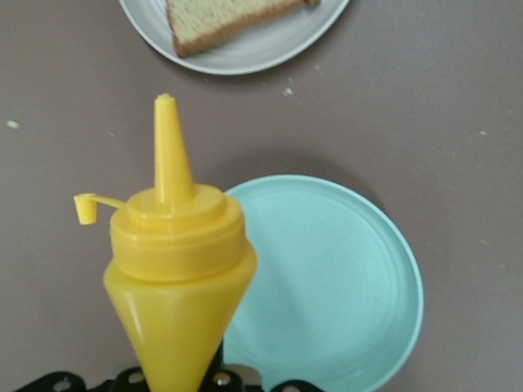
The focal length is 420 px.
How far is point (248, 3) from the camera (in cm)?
30.5
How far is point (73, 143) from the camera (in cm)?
39.7
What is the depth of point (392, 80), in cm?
31.2
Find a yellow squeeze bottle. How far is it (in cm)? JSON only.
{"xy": [180, 271], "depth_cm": 10.2}
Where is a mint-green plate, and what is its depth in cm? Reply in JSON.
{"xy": [329, 313], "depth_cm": 35.3}
